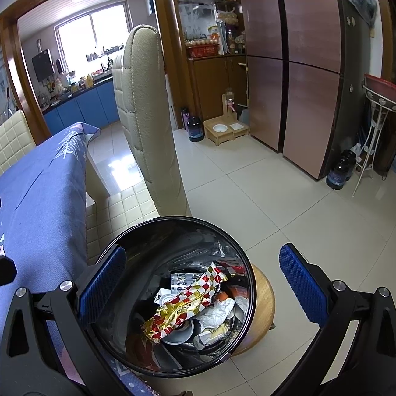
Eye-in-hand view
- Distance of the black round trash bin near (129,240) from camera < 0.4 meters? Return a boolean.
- true
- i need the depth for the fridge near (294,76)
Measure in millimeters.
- ~913 millimeters
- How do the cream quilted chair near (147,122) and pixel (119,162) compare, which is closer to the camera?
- the cream quilted chair near (147,122)
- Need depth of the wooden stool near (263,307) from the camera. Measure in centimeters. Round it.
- ~38 centimeters
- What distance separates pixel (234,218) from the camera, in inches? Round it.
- ~44 inches
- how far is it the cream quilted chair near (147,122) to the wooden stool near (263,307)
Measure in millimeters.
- ~456 millimeters
